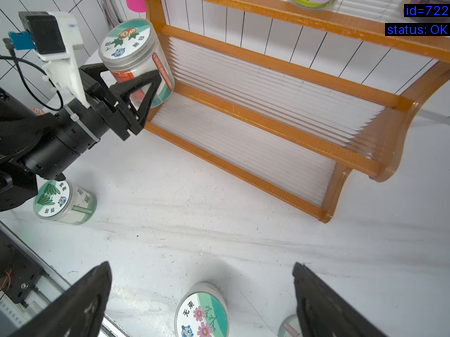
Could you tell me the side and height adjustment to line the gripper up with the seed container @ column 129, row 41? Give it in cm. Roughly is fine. 10 left; 12 up
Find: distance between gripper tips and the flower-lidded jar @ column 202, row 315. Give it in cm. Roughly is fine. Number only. 24
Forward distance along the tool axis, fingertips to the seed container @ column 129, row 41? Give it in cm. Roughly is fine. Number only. 26
